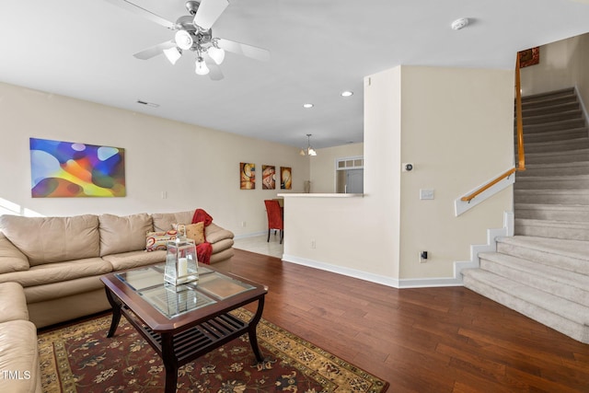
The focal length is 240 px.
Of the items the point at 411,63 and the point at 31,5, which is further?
the point at 411,63

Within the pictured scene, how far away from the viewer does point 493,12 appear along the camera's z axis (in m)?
1.96

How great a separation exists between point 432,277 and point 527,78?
17.3 ft

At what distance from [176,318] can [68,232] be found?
2.13 metres

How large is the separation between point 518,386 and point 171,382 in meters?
1.95

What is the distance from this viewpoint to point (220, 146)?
5.61 m

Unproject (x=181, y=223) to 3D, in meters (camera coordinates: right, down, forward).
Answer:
(-1.52, 0.36, 3.28)

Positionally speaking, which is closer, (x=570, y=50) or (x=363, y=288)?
(x=363, y=288)

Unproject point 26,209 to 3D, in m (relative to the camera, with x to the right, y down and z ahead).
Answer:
(-3.65, 0.18, 3.30)

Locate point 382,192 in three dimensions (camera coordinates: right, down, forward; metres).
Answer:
(1.09, -0.05, 3.01)

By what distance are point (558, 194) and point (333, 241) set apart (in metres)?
2.97

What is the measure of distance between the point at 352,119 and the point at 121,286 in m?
4.46

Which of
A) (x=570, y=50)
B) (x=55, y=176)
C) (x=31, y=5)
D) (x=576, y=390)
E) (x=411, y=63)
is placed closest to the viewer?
(x=576, y=390)

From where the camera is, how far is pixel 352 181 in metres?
7.44

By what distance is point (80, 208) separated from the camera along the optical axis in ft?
12.2

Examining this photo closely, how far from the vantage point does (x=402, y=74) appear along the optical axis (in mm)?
2811

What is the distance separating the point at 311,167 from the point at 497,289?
20.1ft

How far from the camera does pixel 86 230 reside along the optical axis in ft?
8.63

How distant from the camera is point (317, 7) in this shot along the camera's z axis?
6.19 feet

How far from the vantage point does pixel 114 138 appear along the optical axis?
4004mm

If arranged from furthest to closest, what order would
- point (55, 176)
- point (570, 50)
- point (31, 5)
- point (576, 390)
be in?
point (570, 50) > point (55, 176) > point (31, 5) > point (576, 390)

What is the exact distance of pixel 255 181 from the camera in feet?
21.1
